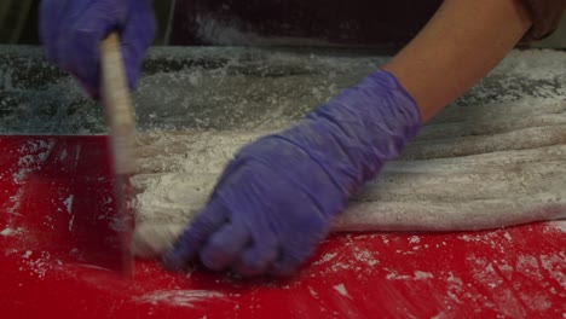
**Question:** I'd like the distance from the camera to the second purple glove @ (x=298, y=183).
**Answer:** Roughly 647 millimeters

